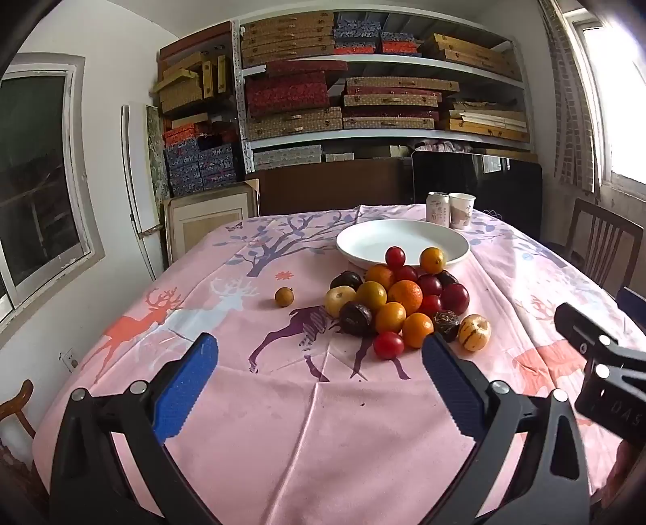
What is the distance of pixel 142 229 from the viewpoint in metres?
1.210

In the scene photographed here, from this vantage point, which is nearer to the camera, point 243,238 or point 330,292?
point 330,292

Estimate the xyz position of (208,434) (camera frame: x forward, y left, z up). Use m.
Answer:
(0.165, 0.098, -0.147)

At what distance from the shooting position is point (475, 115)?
3.437ft

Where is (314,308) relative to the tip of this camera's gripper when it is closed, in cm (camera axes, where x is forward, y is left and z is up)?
(20.6, 0.7, -2.2)

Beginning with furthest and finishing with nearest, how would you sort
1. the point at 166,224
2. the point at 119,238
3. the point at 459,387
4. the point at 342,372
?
the point at 166,224, the point at 119,238, the point at 342,372, the point at 459,387

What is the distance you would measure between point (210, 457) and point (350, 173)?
133.6 centimetres

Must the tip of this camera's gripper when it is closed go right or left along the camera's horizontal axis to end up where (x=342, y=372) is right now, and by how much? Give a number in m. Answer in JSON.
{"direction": "right", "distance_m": 0.023}

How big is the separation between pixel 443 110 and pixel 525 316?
1.479 m

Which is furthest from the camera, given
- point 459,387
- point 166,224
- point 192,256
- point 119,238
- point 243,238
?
point 166,224

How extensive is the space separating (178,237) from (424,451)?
158.2cm

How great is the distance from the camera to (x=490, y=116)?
3.397 ft

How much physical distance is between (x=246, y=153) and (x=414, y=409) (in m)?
1.437

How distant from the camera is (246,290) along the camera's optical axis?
391 millimetres

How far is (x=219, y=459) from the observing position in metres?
0.143

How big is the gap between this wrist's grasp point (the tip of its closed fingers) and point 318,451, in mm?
109

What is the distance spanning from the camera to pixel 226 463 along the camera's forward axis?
14.0 centimetres

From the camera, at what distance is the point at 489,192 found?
1137 millimetres

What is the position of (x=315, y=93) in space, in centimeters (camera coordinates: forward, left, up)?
(104.2, 2.0, 88.1)

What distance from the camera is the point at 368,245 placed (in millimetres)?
497

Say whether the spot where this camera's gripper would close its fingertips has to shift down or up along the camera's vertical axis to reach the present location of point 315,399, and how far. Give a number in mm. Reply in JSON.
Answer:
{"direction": "down", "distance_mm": 84}

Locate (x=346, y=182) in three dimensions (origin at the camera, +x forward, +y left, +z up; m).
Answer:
(1.294, -0.145, 0.457)

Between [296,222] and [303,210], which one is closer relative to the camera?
[296,222]

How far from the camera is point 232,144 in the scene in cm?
132.1

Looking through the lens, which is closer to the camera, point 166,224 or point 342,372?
point 342,372

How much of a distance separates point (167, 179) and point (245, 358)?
1646mm

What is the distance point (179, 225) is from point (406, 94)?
1.537 m
